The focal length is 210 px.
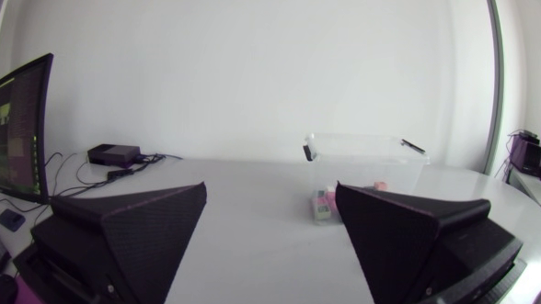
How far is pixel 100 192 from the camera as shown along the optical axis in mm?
484

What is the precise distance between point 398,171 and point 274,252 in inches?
11.93

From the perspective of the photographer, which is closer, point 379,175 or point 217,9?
point 379,175

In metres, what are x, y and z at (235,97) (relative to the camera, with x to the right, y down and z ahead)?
(-0.132, -0.200, 0.747)

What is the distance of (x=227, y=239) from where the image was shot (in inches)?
15.76

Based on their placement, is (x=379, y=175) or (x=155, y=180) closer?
(x=379, y=175)

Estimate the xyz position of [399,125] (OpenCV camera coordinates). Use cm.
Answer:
(57.1, -10.7, 79.0)

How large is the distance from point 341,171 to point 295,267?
20.3 cm

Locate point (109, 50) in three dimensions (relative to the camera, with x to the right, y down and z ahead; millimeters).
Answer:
(-744, -448, 655)

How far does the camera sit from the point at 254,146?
2.654 feet

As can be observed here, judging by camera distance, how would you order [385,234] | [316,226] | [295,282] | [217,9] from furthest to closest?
1. [217,9]
2. [316,226]
3. [295,282]
4. [385,234]

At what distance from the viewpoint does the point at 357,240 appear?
0.289 feet

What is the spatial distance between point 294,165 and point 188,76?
1.760ft

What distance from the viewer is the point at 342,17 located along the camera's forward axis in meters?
0.647

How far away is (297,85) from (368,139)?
0.338 m

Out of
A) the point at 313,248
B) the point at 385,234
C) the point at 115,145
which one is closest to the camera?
the point at 385,234

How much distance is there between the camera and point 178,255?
0.081 metres

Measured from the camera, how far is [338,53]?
0.696 meters

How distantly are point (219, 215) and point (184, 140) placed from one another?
43.9 cm

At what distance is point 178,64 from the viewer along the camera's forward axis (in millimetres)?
698

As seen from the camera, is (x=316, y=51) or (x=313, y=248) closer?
(x=313, y=248)

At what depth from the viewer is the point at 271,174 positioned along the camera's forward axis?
2.365ft

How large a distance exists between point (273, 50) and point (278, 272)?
68.6cm
